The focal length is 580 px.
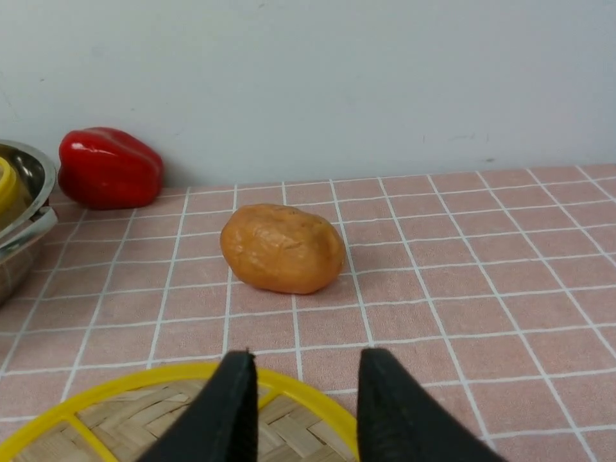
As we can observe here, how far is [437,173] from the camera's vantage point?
21.68 inches

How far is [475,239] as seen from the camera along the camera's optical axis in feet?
1.451

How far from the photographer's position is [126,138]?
0.510m

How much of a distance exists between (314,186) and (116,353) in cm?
24.5

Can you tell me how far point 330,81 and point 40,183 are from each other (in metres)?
0.247

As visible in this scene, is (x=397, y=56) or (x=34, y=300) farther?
(x=397, y=56)

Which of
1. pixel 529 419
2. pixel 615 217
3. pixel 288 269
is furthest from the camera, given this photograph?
pixel 615 217

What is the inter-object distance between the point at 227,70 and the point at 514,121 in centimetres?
25.5

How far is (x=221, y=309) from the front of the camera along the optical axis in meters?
0.382

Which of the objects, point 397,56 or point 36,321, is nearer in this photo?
point 36,321

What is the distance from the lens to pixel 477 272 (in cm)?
40.7

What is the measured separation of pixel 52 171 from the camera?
0.424 m

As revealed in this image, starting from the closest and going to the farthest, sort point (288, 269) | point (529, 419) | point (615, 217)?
1. point (529, 419)
2. point (288, 269)
3. point (615, 217)

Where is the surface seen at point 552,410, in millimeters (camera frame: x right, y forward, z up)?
(126, 304, -93)

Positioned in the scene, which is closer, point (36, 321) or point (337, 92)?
point (36, 321)

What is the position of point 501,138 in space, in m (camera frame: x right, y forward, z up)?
(0.173, 0.533, 0.083)

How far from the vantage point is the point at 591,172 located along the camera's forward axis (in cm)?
52.5

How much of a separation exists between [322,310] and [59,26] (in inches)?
12.41

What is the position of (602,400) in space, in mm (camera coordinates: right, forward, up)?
(153, 308, -88)

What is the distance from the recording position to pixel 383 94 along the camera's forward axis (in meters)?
0.508

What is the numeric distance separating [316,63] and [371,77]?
0.049m

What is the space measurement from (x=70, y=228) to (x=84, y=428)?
233mm

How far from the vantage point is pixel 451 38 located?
1.583 ft
